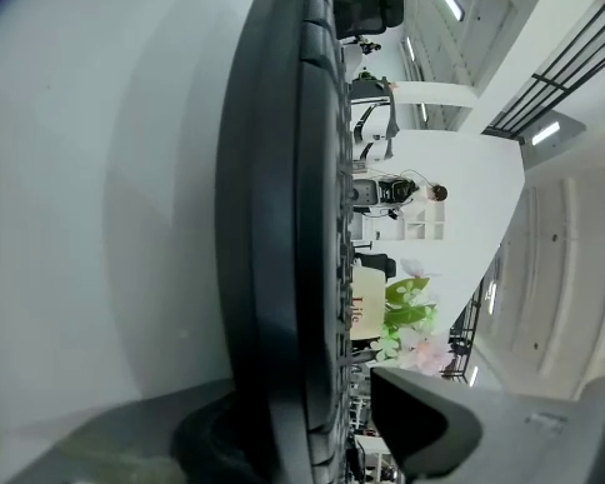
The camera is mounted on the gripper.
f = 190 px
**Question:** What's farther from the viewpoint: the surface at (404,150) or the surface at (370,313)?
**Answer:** The surface at (404,150) is the farther one.

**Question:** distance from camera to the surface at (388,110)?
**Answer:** The depth is 5.7 feet.

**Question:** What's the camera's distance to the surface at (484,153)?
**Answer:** It's 7.3 feet away.

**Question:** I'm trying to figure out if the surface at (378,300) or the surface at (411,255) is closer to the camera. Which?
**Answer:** The nearer one is the surface at (378,300).

